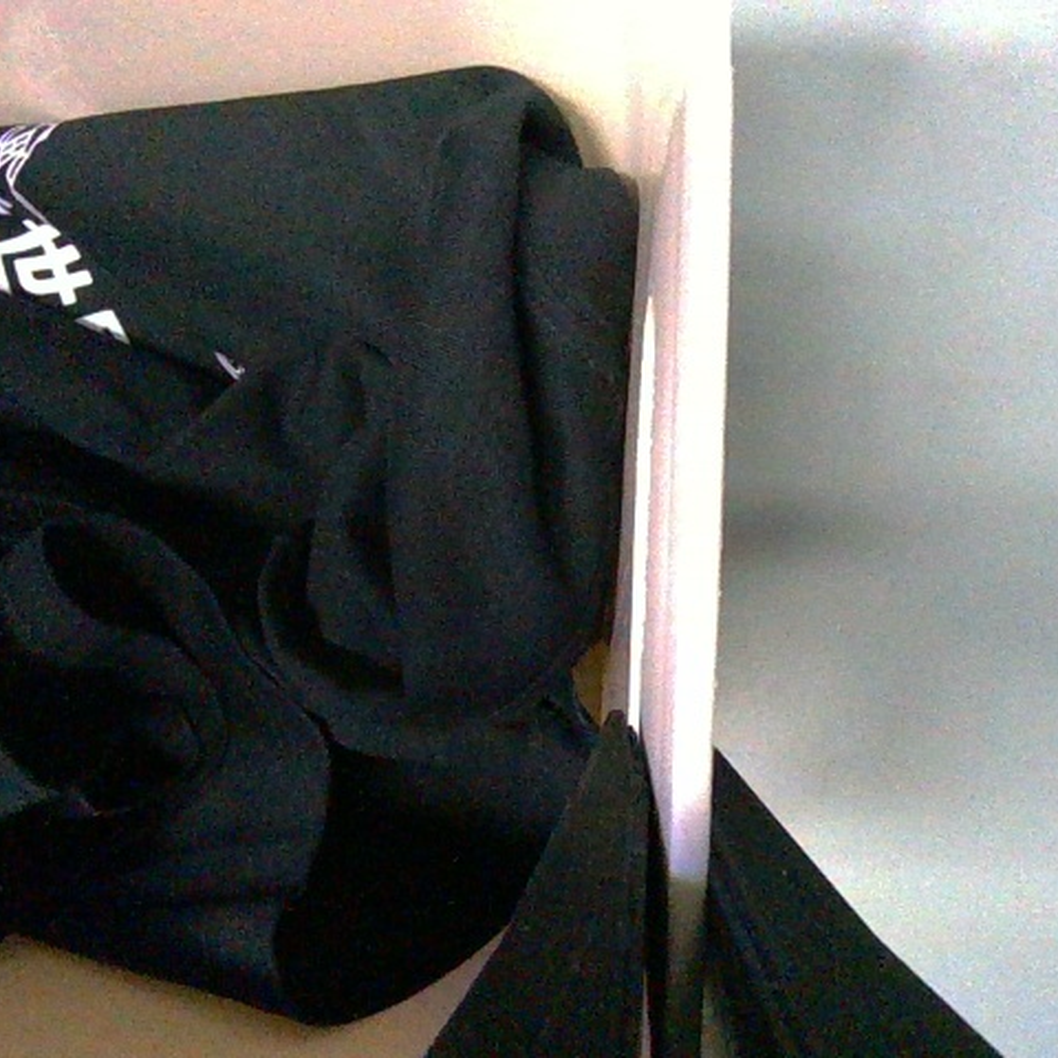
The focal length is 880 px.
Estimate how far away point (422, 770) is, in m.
0.25
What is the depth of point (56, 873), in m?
0.24
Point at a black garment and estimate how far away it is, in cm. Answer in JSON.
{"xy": [232, 571], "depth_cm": 25.6}
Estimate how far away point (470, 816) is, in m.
0.25
